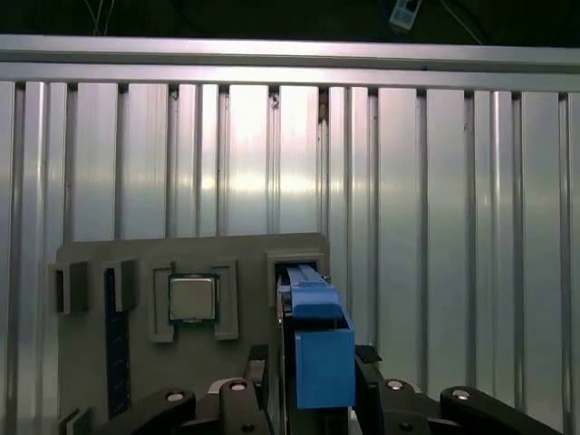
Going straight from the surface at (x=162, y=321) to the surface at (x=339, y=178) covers 7 inches.
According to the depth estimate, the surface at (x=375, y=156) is 11 inches from the camera.
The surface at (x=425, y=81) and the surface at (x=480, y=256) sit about 6 inches from each other.
